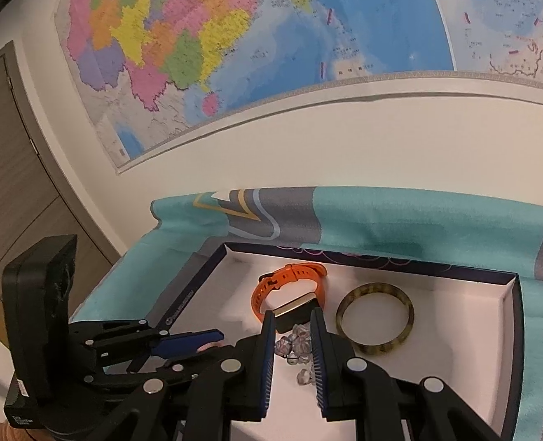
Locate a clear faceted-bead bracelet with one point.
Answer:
[296, 347]

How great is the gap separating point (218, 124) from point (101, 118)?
1.411ft

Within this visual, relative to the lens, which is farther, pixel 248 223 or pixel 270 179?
pixel 248 223

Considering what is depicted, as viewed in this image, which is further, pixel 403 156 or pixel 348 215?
pixel 348 215

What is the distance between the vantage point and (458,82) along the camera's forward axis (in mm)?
138

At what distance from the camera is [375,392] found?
52 mm

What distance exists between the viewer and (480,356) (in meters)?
0.108

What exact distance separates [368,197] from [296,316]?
14.0cm

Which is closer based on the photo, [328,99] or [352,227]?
[328,99]

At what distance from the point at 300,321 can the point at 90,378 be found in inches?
6.43

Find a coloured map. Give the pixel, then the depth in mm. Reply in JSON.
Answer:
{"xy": [248, 45], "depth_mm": 220}

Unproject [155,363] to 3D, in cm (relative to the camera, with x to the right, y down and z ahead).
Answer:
(-12.1, 13.8, 20.5)

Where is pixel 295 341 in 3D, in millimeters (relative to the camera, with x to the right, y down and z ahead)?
(13, 66, 126)

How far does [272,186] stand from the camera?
334 mm

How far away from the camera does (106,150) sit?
59.7cm

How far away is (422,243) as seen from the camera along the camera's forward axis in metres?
0.219

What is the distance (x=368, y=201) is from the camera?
0.244m

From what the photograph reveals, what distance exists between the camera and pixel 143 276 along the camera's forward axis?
37.6 centimetres

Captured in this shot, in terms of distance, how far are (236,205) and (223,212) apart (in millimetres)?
44
